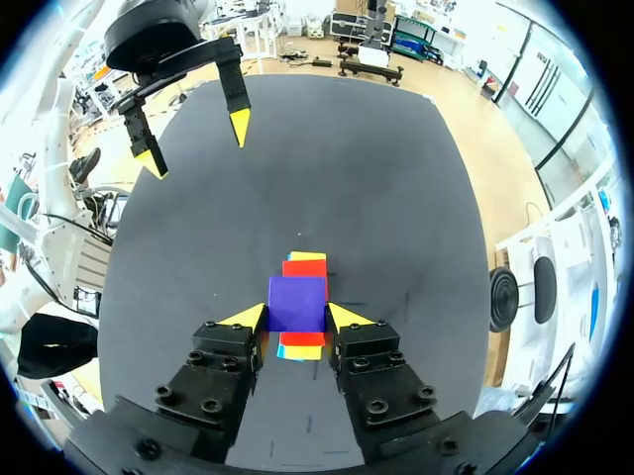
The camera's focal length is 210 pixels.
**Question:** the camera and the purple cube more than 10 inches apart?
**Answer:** no

